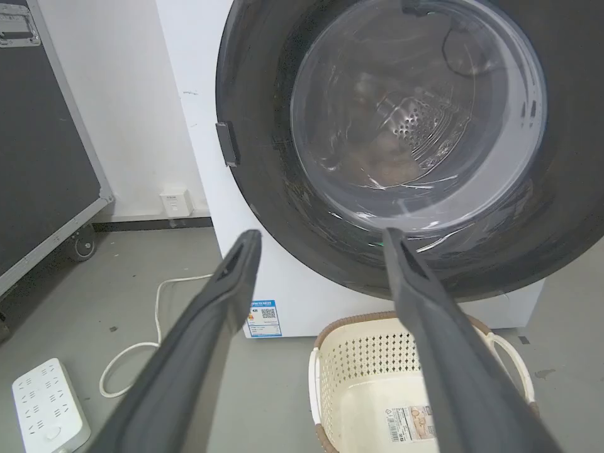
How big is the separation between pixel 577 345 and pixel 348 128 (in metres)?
0.668

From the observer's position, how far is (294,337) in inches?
28.30

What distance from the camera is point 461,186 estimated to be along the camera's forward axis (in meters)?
0.469

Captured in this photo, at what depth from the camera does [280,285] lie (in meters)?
0.607

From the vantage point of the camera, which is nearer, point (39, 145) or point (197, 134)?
point (197, 134)

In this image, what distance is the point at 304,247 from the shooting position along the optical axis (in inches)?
20.14

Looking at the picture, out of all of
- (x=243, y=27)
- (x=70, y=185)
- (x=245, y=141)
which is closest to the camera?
(x=243, y=27)

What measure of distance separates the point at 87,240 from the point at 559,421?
139.7cm

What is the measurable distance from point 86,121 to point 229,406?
101.3 cm

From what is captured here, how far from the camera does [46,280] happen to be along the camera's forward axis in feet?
3.451

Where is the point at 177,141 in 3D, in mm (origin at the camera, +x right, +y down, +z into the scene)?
(-418, -288, 1062)

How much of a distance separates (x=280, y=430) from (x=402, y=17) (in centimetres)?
67.7

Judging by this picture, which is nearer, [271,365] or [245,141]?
[245,141]

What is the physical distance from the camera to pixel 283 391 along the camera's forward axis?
615 millimetres

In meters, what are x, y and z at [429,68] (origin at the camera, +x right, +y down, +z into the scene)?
(0.179, -0.222, 0.410)

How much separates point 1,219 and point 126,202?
1.476 ft

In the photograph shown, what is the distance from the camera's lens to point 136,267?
1.058m

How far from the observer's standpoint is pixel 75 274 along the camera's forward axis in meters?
1.067

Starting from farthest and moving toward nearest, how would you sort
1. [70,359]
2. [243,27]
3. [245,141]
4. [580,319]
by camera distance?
[70,359], [580,319], [245,141], [243,27]

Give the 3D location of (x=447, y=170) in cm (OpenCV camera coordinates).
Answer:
(23.5, -9.1, 47.9)

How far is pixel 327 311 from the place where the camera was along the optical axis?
24.90 inches

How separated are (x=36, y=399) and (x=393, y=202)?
81.0cm

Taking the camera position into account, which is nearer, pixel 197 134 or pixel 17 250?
pixel 197 134
